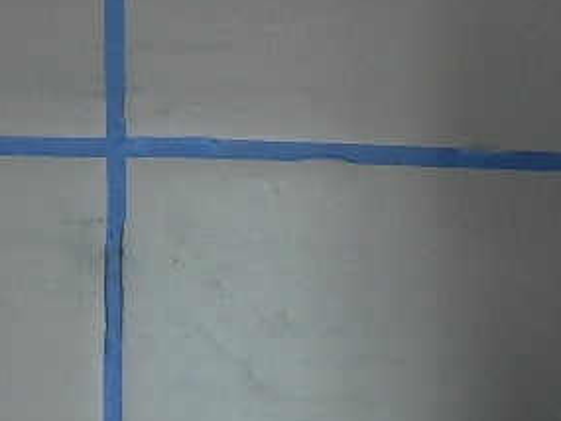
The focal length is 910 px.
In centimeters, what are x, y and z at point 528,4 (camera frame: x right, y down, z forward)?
(12.2, -10.1, 44.7)

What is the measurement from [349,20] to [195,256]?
144mm

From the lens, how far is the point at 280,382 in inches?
18.83

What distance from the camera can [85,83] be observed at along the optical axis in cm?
47.2

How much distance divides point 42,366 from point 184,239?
0.342 ft

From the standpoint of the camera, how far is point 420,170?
1.510 feet

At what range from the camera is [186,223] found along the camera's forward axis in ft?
1.556

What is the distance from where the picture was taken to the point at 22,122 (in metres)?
0.477

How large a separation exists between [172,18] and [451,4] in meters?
0.140

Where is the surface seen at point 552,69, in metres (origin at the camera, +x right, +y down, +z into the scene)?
(0.135, -0.070, 0.449)

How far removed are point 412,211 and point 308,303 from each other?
0.237 ft

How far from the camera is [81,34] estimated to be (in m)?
0.469

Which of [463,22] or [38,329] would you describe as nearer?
[463,22]

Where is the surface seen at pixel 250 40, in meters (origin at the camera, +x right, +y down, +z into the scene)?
(-0.015, -0.085, 0.462)

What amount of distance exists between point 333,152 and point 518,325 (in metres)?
0.131

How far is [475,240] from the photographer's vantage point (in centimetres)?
46.1

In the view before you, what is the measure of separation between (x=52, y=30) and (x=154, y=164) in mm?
85

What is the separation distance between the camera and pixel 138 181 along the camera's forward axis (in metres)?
0.474

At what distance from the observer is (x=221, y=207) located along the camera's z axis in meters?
0.472
